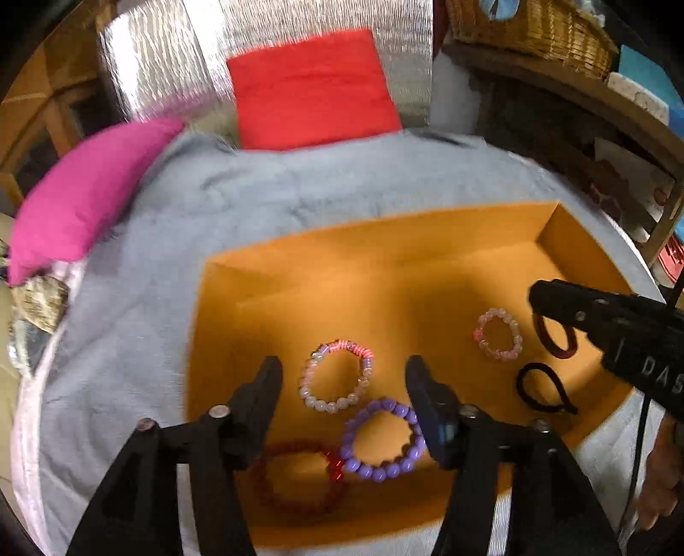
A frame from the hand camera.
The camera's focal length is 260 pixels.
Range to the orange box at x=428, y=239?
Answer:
222 millimetres
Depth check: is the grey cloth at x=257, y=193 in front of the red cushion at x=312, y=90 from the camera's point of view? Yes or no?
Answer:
yes
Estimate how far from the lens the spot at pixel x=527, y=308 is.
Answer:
199 millimetres
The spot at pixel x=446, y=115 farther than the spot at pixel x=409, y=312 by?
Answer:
520 millimetres
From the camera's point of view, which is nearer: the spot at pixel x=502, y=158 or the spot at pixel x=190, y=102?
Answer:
the spot at pixel x=502, y=158
